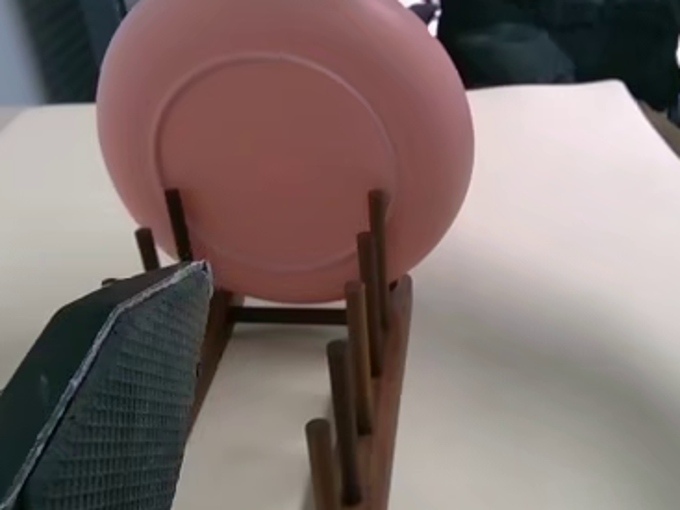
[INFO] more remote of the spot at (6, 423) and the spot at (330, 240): spot at (330, 240)
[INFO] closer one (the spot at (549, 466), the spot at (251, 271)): spot at (549, 466)
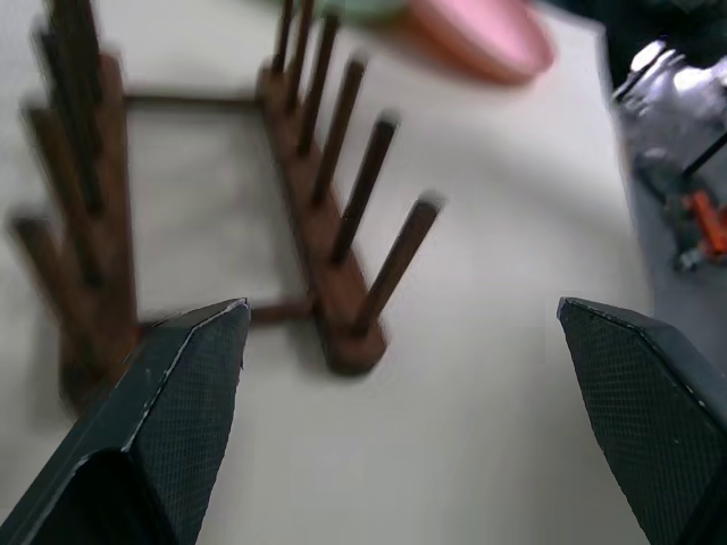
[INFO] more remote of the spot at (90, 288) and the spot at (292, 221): spot at (292, 221)
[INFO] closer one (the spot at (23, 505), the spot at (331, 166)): spot at (23, 505)
